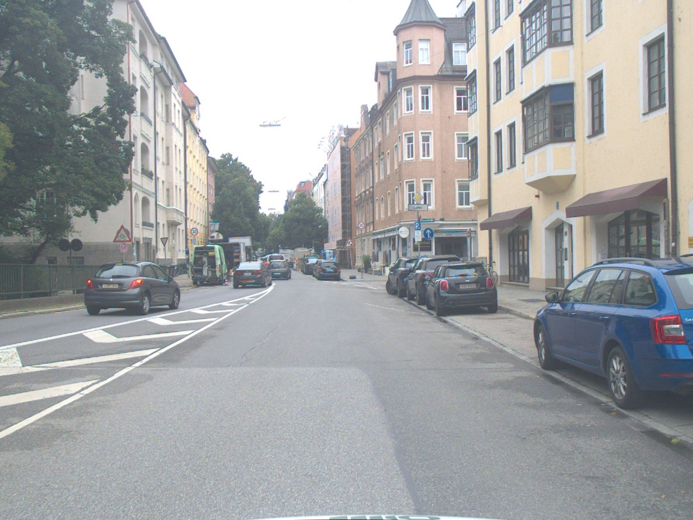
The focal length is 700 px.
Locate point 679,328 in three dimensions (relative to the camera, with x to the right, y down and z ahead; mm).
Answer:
(3067, 596, 6433)

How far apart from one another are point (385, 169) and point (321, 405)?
2214 inches

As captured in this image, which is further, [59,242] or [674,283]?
[59,242]

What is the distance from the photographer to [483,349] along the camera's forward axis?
12.3m

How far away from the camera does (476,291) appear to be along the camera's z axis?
19314mm

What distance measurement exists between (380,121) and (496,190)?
1274 inches

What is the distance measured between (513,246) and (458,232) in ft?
62.9

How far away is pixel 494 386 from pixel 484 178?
26.6 meters

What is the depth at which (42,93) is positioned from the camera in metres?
27.7

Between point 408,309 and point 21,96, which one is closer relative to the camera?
point 408,309

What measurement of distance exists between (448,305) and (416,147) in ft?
110

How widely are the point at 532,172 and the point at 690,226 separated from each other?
912cm

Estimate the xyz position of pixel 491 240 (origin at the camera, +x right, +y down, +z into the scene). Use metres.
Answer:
(7.04, -0.91, 33.98)

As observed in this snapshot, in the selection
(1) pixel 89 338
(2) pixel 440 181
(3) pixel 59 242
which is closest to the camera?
(1) pixel 89 338

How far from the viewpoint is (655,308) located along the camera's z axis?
22.6 feet

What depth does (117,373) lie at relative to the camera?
9789mm

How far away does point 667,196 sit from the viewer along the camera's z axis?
18262 mm

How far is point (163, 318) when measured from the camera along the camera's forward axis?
63.5ft

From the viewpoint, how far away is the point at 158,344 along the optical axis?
13054mm

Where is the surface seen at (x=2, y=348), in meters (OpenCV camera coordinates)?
(-6.23, 1.53, 12.68)

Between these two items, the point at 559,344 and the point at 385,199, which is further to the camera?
the point at 385,199

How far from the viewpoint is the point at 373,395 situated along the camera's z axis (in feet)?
26.3

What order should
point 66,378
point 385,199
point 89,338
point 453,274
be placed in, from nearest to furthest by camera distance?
point 66,378
point 89,338
point 453,274
point 385,199
